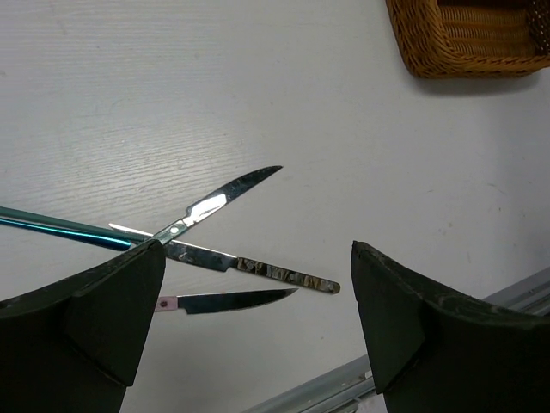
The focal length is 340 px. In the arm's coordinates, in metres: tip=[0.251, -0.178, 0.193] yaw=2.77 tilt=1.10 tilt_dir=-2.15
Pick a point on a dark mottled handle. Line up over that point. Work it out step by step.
Dark mottled handle: pixel (249, 266)
Going straight down, the gripper lands at: (189, 257)
Error right in the image ≈ 0.058 m
Error up in the image ≈ -0.008 m
Image right, in the arm's axes = (cos(yaw), sin(yaw)) = (cos(2.77), sin(2.77)) = (-0.932, 0.363)
Image up, in the arm's axes = (-sin(yaw), cos(yaw)) = (-0.363, -0.932)
Move = error right * image right + error up * image up = 0.058 * (-0.932, 0.363) + (-0.008) * (-0.363, -0.932) = (-0.051, 0.029) m
Goal = tip + move = (0.251, -0.178) + (-0.051, 0.029) = (0.200, -0.149) m
Length of the move = sqrt((-0.051)^2 + 0.029^2) = 0.059 m
Lined up already (within 0.02 m)? 0.059 >= 0.02, so no
